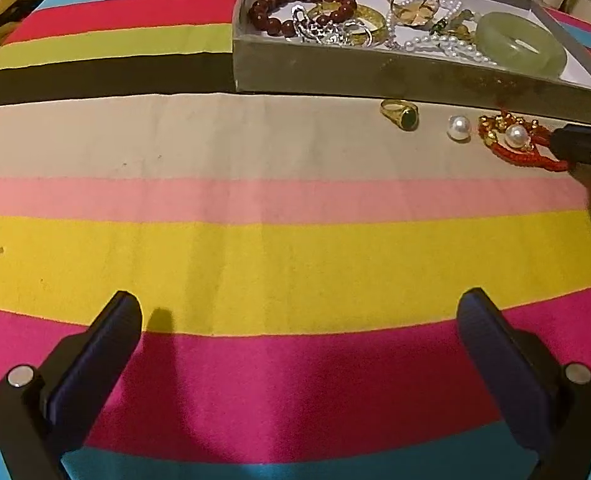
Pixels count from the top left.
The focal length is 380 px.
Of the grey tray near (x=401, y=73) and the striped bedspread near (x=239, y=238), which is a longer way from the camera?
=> grey tray
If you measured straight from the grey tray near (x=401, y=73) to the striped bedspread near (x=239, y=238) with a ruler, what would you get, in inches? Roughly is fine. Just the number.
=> 5
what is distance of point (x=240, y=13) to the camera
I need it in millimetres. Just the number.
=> 197
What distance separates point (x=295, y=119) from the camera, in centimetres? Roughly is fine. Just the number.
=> 19
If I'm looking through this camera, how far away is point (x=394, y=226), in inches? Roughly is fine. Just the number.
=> 6
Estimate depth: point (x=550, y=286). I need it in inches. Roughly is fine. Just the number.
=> 6
